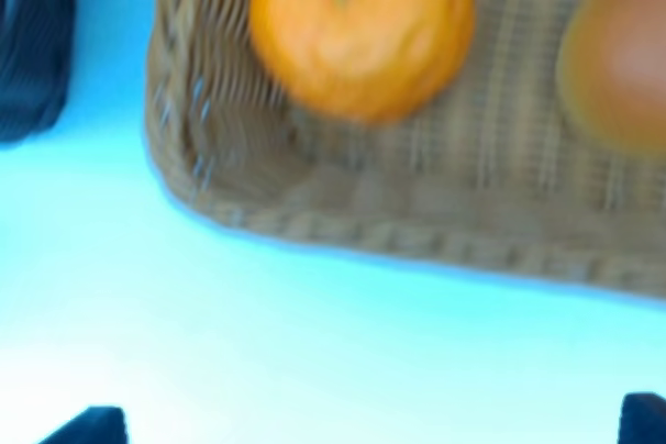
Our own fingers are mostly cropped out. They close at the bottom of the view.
(1) pointing at the tan basket seen at (x=485, y=184): required horizontal and vertical move
Roughly is fine. Don't use digits.
Solution: five centimetres right and zero centimetres up
(2) Measured only along the gripper's pointing direction, how far away from the fingertips is the tan basket seen at (x=485, y=184)? Roughly is fine. Don't use digits.
Solution: fifteen centimetres
